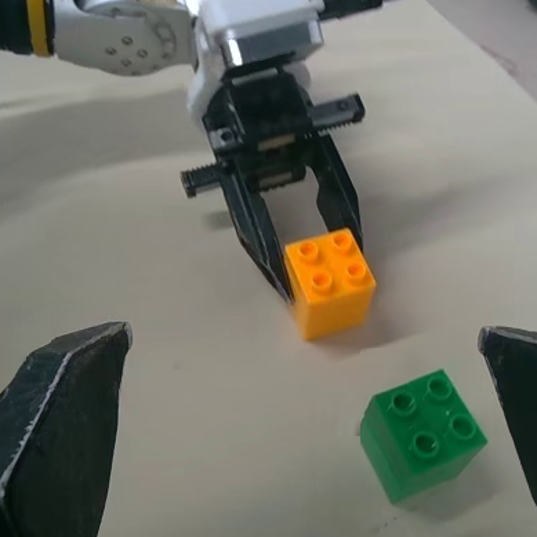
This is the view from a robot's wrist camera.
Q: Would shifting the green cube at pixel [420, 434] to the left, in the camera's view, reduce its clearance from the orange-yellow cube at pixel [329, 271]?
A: yes
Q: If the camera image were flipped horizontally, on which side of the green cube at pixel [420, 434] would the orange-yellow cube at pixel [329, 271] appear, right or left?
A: right
